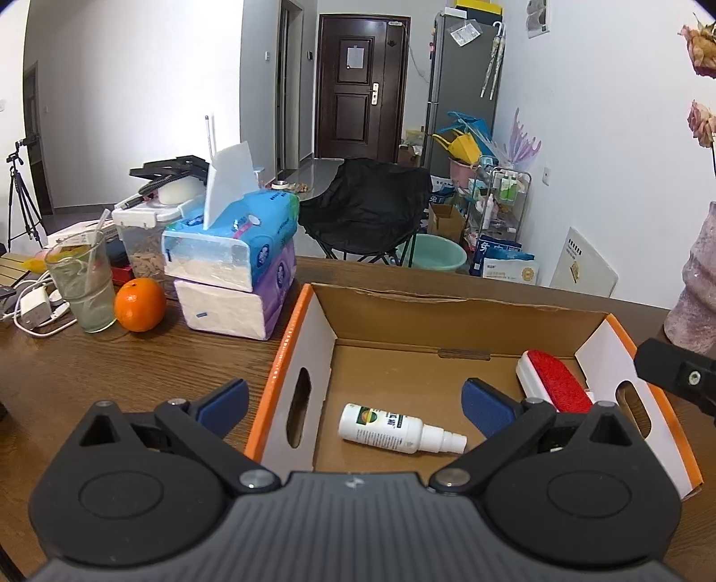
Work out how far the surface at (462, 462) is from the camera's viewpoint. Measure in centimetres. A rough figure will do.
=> Approximately 7 centimetres
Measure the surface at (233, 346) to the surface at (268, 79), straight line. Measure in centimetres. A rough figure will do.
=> Approximately 305 centimetres
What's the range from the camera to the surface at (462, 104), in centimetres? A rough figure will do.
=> Approximately 234 centimetres
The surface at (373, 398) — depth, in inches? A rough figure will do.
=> Approximately 11 inches
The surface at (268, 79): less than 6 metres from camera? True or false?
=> True
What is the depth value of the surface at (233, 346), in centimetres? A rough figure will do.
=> Approximately 33 centimetres
